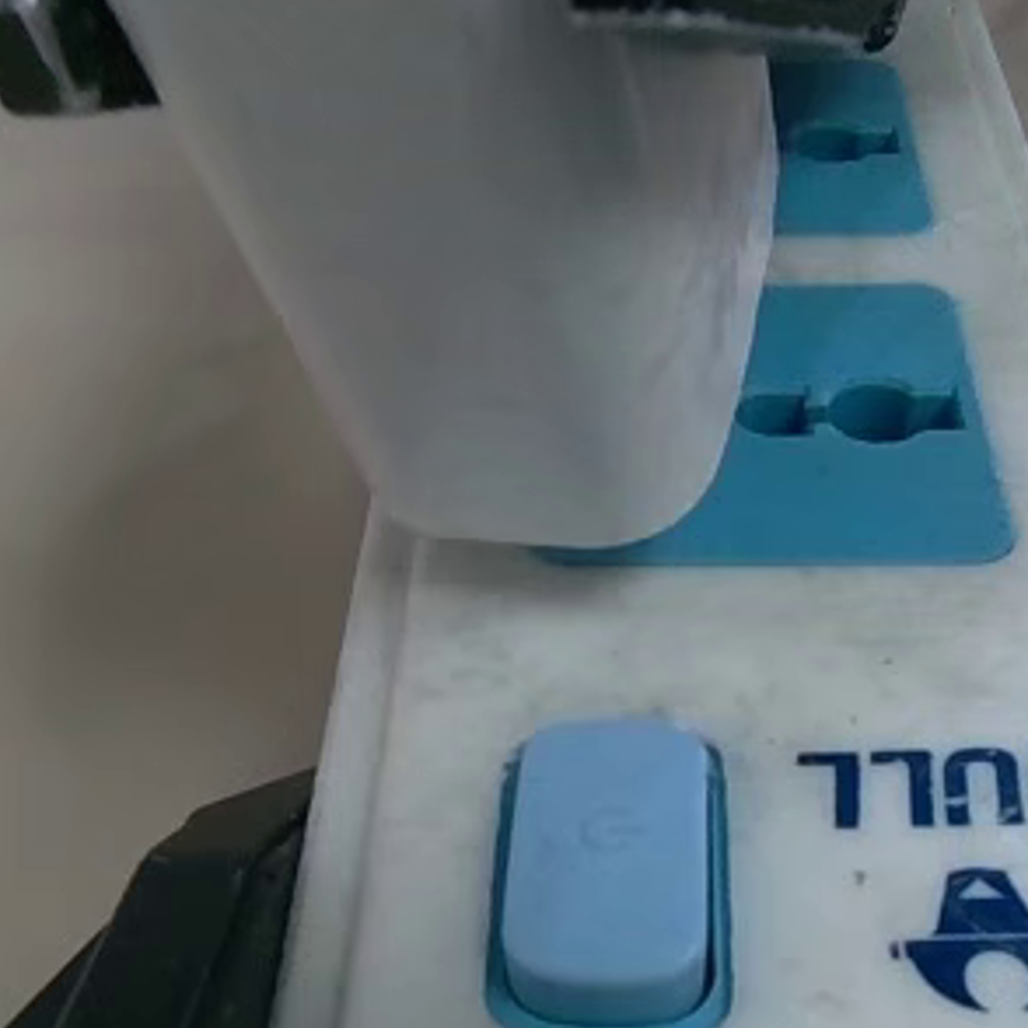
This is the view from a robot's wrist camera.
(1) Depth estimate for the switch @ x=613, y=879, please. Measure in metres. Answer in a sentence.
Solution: The distance from the camera to the switch @ x=613, y=879 is 0.074 metres.
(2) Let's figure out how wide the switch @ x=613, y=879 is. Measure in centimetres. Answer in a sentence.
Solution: For the switch @ x=613, y=879, the width is 1.2 centimetres.
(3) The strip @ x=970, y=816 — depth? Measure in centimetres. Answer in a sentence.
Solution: Looking through the camera, the strip @ x=970, y=816 is about 8.0 centimetres away.
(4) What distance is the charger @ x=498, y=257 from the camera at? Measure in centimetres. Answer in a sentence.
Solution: The distance between the lens and the charger @ x=498, y=257 is 6.3 centimetres.
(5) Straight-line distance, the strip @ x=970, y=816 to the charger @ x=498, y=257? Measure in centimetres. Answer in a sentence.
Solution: The straight-line distance between the strip @ x=970, y=816 and the charger @ x=498, y=257 is 4.1 centimetres.
